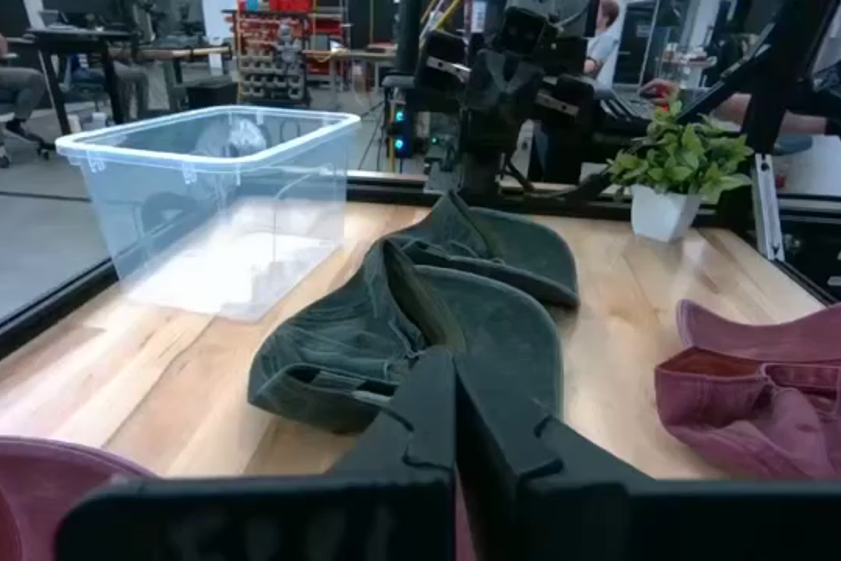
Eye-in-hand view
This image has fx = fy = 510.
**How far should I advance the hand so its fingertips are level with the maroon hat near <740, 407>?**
About 21.3 centimeters.

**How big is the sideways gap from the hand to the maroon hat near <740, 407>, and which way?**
Right 22.6 centimeters.

